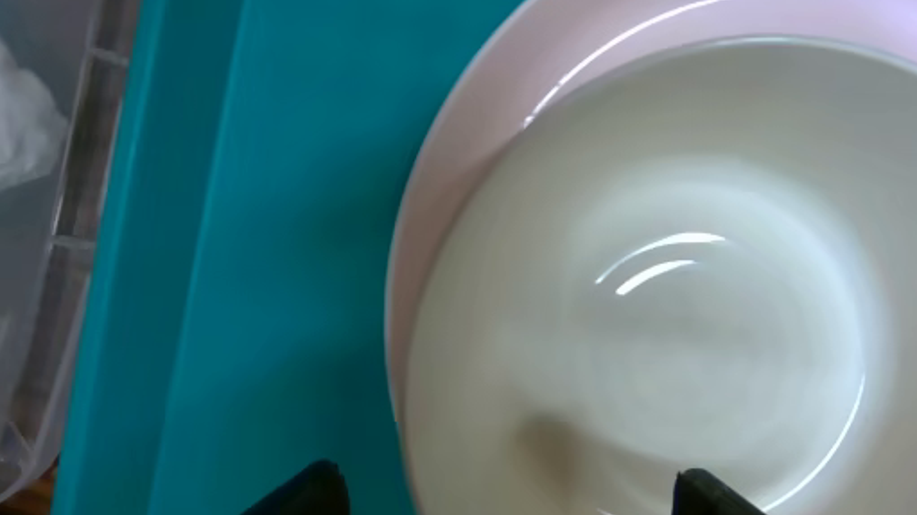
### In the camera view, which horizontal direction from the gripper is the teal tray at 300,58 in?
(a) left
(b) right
(a) left

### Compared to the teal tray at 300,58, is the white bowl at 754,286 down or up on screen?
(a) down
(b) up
(a) down

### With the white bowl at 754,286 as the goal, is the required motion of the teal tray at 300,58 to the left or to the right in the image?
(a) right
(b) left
(a) right

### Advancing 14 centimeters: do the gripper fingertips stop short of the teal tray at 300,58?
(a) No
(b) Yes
(a) No

